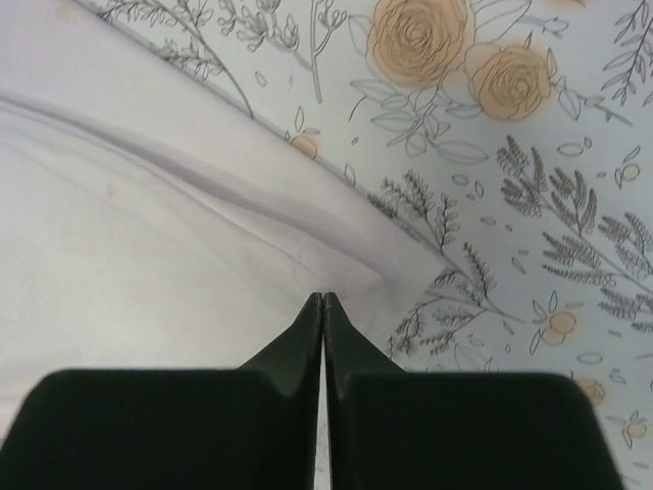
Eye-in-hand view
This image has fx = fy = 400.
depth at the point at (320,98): 17.2 cm
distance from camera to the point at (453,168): 16.8 cm
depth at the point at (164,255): 21.9 cm
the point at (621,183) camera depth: 15.4 cm
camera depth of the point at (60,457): 3.0 cm
